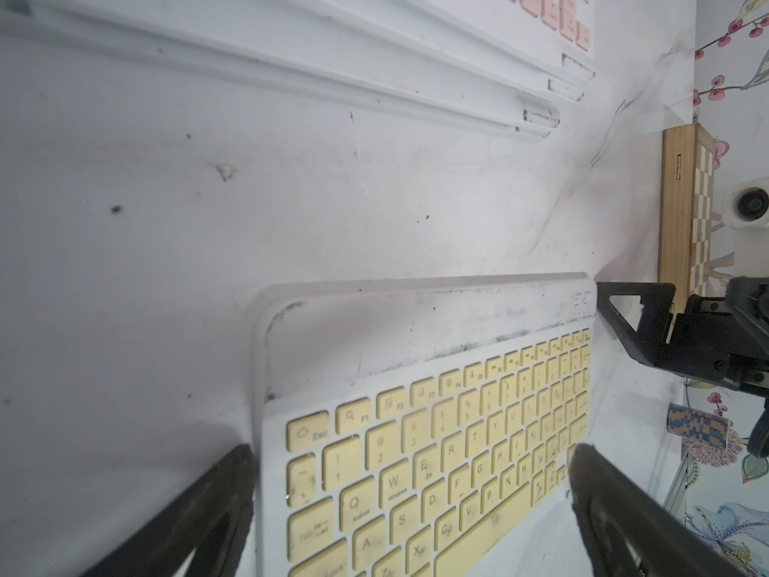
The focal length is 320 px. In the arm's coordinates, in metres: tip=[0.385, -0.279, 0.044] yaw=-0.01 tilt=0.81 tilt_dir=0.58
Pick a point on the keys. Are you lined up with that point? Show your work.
Keys: pixel (430, 449)
Going straight down, the gripper lands at: (365, 429)
Offset right in the picture ~ 0.031 m
Offset up in the picture ~ -0.018 m
Picture right, in the arm's axes = (cos(yaw), sin(yaw)) = (cos(-0.01), sin(-0.01)) = (1.000, -0.010)
Picture up, in the arm's axes = (-sin(yaw), cos(yaw)) = (0.010, 1.000)
Move = offset right * picture right + offset up * picture up = 0.031 * (1.000, -0.010) + (-0.018) * (0.010, 1.000) = (0.031, -0.018) m
New position = tip + move = (0.385, -0.279) + (0.031, -0.018) = (0.416, -0.297) m
Distance to move = sqrt(0.031**2 + (-0.018)**2) = 0.036 m
Lined up (within 0.02 m)? 0.036 >= 0.02, so no
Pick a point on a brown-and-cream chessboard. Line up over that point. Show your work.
Brown-and-cream chessboard: pixel (680, 214)
Going straight down, the gripper lands at: (365, 429)
Offset right in the picture ~ 0.405 m
Offset up in the picture ~ 0.106 m
Picture right, in the arm's axes = (cos(yaw), sin(yaw)) = (cos(-0.01), sin(-0.01)) = (1.000, -0.010)
Picture up, in the arm's axes = (-sin(yaw), cos(yaw)) = (0.010, 1.000)
Move = offset right * picture right + offset up * picture up = 0.405 * (1.000, -0.010) + 0.106 * (0.010, 1.000) = (0.406, 0.102) m
New position = tip + move = (0.385, -0.279) + (0.406, 0.102) = (0.791, -0.177) m
Distance to move = sqrt(0.406**2 + 0.102**2) = 0.419 m
Lined up before moving (within 0.02 m)? 0.419 >= 0.02, so no
